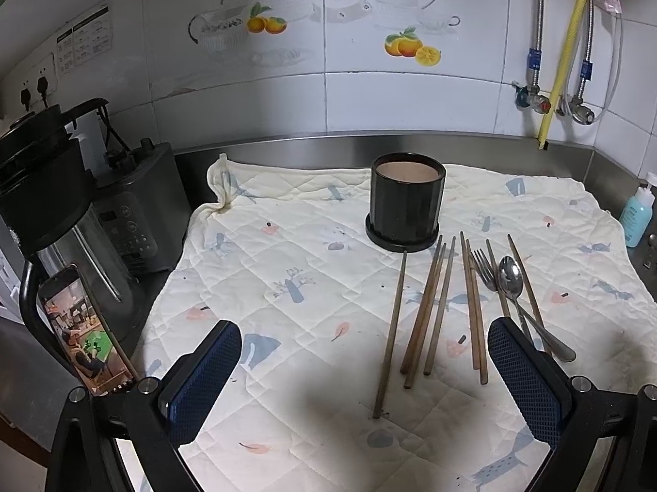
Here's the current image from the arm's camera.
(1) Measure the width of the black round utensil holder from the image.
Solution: approx. 9.5 cm
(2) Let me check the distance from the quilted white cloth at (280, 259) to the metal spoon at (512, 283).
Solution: approx. 31.2 cm
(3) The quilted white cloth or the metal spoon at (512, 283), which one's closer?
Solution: the metal spoon
